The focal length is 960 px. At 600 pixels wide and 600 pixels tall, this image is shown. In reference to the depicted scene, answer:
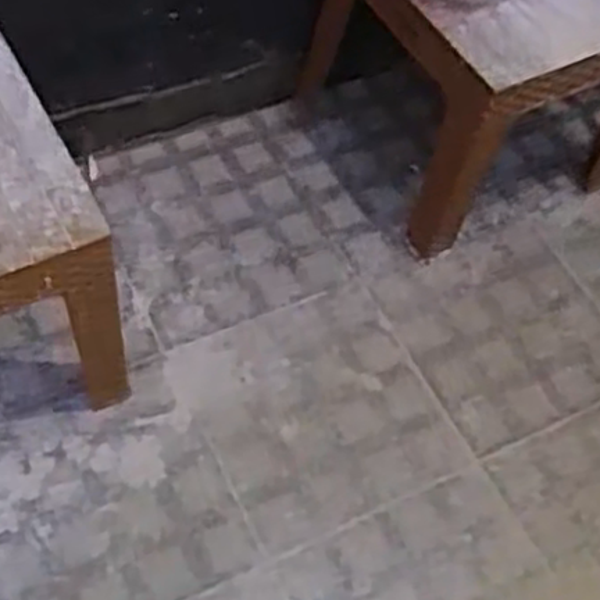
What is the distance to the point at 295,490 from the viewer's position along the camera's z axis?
5.213 feet

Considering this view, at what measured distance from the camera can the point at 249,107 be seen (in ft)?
6.39

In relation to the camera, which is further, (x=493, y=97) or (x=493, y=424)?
(x=493, y=424)

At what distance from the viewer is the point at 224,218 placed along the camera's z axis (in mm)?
1826

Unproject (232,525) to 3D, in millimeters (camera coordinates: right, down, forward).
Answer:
(-106, 345, 1515)

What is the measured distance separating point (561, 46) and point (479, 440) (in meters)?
0.66

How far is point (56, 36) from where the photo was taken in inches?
60.44

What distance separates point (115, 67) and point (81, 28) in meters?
0.12

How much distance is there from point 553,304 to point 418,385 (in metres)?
0.31

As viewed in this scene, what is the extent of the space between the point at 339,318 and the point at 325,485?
1.008 feet

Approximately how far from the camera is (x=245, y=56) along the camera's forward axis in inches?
71.47

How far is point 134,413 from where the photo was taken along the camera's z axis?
161.1cm

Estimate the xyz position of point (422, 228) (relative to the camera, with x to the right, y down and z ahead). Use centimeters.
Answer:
(22.5, -13.4, 178.7)

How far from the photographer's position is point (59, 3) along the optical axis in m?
1.49

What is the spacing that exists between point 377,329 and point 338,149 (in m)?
0.44

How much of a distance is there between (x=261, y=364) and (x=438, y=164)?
46.9 cm

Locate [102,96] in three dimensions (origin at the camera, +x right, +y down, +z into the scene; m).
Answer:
(-0.359, -0.368, 1.702)

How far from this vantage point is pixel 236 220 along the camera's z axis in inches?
71.94

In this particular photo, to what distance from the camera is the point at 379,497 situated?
63.05 inches
